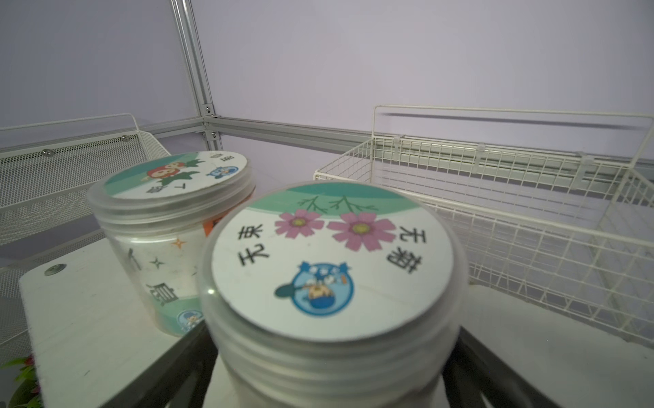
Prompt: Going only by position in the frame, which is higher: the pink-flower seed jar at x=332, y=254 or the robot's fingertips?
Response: The pink-flower seed jar at x=332, y=254

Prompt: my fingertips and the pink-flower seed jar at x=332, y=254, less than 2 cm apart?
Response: No

